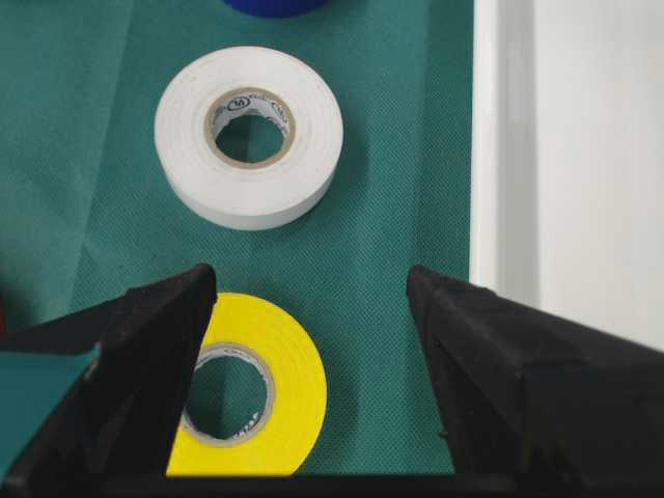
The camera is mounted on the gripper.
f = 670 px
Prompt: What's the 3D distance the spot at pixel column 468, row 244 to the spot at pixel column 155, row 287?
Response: 7.1 in

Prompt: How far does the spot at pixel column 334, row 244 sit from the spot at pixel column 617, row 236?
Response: 4.9 in

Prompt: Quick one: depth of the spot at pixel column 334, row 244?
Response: 11.0 in

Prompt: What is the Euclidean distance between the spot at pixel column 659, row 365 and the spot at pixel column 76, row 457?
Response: 3.0 in

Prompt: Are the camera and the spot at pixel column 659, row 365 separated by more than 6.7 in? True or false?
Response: false

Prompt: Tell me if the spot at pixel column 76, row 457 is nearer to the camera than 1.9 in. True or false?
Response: false

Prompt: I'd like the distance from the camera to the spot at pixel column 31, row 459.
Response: 3.0 in

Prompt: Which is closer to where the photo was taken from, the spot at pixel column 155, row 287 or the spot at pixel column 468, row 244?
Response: the spot at pixel column 155, row 287

